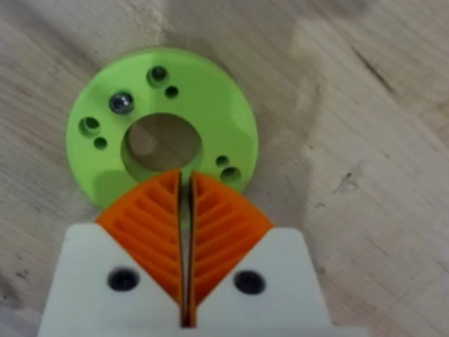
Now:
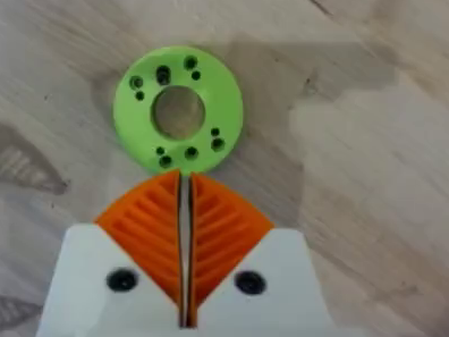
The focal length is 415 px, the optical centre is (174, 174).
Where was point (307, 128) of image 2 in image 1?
[337, 230]
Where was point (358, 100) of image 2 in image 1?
[409, 201]
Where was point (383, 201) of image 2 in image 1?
[413, 309]
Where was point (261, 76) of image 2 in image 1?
[287, 166]
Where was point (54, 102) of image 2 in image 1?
[2, 181]
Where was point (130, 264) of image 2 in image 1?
moved
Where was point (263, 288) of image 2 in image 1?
on the gripper
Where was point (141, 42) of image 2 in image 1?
hidden
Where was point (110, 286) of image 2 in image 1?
on the gripper
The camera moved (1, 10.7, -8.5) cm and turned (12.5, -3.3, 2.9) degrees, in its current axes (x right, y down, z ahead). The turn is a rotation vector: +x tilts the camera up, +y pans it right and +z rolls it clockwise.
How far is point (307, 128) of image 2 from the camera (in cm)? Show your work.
In image 1: (337, 230)
Lens distortion: small
With the camera's turn undone = (337, 230) rotated by (-12.5, 3.3, -2.9) degrees = (380, 319)
Parallax in y = 319 − 128 = 191 px
Pixels from centre = 319 − 174 = 145 px
Depth = (focal length × move down − pixels from centre × move ahead) ÷ parallax = (415 × 10.7 − 145 × (-8.5)) ÷ 191 = (4440.5 − (-1232.5)) ÷ 191 = 5673 ÷ 191 = 29.7 cm
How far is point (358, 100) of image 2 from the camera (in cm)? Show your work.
In image 1: (409, 201)
Lens distortion: small
With the camera's turn undone = (409, 201) rotated by (-12.5, 3.3, -2.9) degrees = (455, 284)
Parallax in y = 284 − 100 = 184 px
Pixels from centre = 284 − 174 = 110 px
Depth = (focal length × move down − pixels from centre × move ahead) ÷ parallax = (415 × 10.7 − 110 × (-8.5)) ÷ 184 = (4440.5 − (-935)) ÷ 184 = 5375.5 ÷ 184 = 29.2 cm
